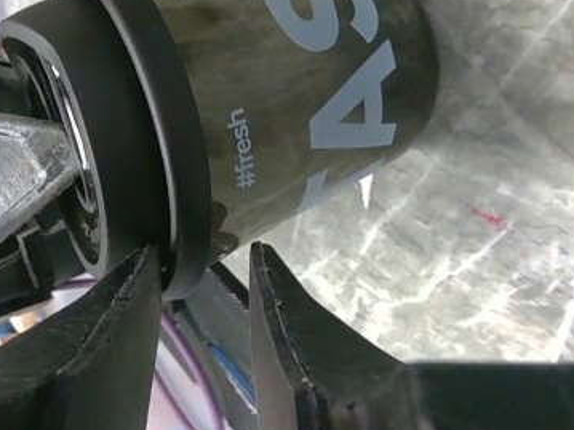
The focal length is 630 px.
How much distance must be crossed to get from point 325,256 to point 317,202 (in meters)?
0.100

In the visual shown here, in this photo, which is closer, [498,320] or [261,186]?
[261,186]

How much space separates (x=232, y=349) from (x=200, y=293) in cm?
4.1

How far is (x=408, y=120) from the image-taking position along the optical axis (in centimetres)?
18.2

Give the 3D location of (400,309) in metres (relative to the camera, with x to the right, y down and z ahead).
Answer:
(0.042, 0.035, 0.244)

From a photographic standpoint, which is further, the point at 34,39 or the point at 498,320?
the point at 498,320

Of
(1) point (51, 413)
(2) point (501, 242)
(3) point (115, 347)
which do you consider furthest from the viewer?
(2) point (501, 242)

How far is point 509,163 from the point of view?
7.15 inches

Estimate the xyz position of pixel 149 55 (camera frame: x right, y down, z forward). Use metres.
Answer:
(-0.028, -0.033, 0.125)

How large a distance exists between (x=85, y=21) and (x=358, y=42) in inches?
2.66

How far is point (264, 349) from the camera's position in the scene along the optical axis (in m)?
0.093

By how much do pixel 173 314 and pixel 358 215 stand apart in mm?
232

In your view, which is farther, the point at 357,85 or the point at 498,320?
the point at 498,320

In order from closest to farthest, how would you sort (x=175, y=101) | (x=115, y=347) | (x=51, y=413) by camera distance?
(x=51, y=413) < (x=115, y=347) < (x=175, y=101)

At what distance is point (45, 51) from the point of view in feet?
0.427

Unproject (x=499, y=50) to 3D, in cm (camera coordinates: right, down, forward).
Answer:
(5.6, -4.4, 17.1)

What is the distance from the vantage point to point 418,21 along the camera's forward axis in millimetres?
178

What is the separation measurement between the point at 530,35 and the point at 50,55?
11.7cm

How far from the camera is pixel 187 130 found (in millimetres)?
127

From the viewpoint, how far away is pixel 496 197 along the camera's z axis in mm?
189

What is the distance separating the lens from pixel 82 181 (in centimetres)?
16.2

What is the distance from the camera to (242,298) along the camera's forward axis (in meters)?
0.359

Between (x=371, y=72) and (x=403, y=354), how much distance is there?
0.131 m
